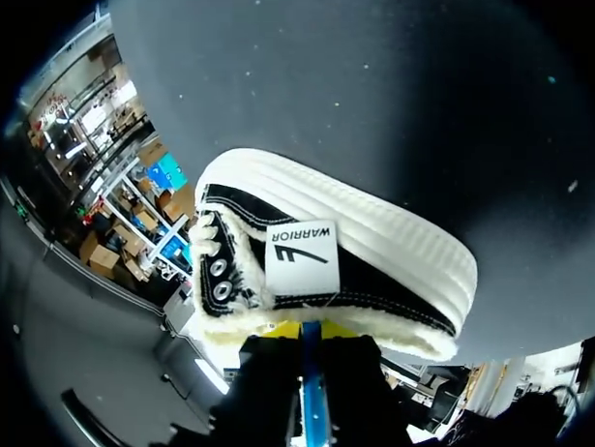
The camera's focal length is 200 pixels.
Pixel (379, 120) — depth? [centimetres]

around 6.9 centimetres

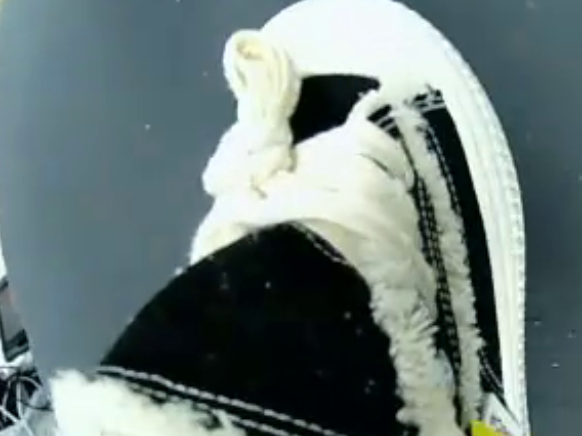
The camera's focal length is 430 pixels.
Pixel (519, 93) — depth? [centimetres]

around 16.9 centimetres

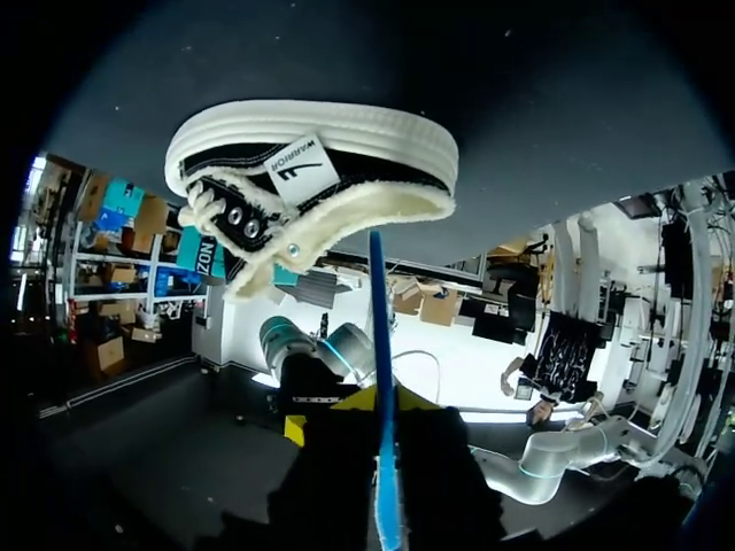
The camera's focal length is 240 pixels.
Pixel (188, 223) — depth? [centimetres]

around 15.4 centimetres

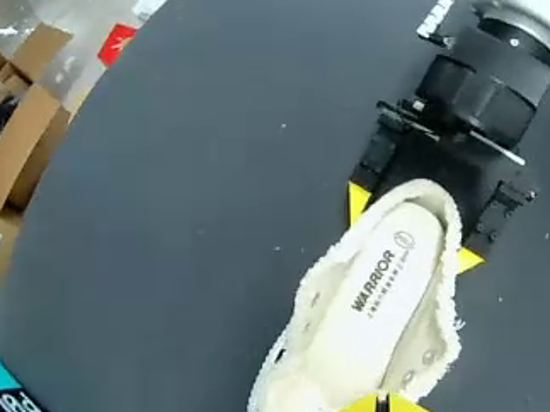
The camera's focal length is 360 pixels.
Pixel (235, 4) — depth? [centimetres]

around 41.3 centimetres

